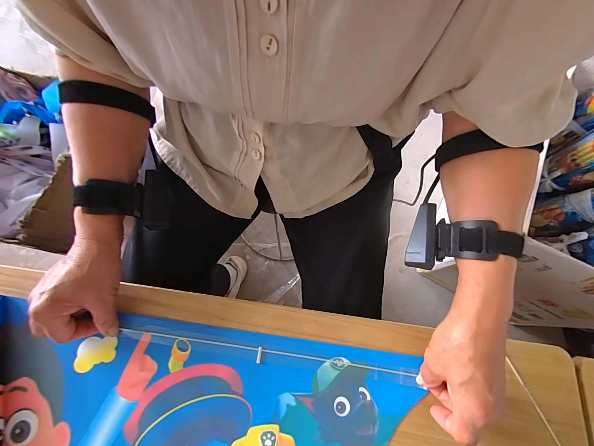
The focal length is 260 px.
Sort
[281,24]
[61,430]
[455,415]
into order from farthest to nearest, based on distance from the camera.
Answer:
[61,430] > [455,415] > [281,24]

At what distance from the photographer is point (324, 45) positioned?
16.4cm

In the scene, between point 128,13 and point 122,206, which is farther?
point 122,206

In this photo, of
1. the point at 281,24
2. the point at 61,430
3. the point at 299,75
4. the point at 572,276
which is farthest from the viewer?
the point at 572,276

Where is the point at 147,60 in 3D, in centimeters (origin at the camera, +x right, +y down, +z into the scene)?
(-11.1, -12.1, 19.1)

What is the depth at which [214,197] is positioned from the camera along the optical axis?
36.1 centimetres

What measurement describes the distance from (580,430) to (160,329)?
488 millimetres

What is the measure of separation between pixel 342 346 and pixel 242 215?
0.227 meters

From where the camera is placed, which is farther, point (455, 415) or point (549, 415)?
point (549, 415)

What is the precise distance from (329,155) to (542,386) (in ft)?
1.205

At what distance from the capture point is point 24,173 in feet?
1.775

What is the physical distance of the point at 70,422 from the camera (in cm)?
27.4

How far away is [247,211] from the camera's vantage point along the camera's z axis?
1.281 feet

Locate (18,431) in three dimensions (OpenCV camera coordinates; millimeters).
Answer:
(-293, 220, 270)

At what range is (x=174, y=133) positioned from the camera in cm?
31.9

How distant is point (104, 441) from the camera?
268 mm

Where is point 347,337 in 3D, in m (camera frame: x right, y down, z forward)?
(0.061, 0.138, 0.310)

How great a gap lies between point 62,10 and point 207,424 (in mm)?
396

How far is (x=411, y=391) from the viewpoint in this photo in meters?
0.290

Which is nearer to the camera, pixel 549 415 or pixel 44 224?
pixel 549 415

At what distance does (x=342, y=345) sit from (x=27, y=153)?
0.718 meters

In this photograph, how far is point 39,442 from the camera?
268 mm

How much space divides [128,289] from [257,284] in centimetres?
51.6
